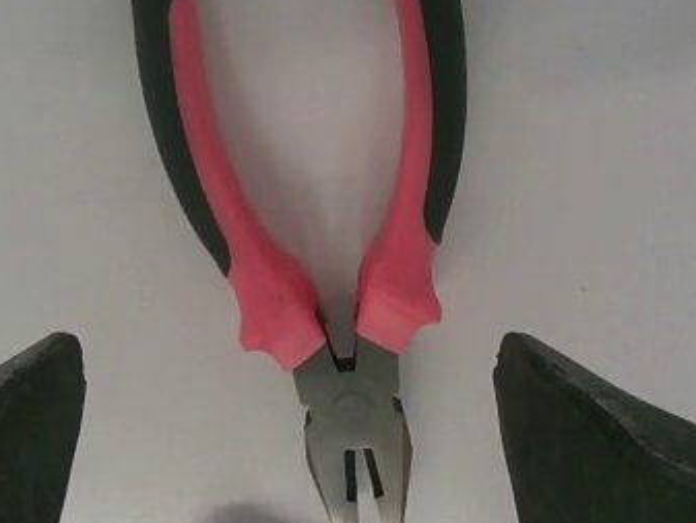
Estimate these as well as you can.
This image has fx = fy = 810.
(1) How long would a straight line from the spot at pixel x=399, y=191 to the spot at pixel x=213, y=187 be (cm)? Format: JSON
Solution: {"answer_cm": 4.2}
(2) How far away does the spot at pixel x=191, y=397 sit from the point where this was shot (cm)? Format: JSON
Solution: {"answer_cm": 21.1}
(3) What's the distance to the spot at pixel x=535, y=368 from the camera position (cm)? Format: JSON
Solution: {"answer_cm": 12.7}
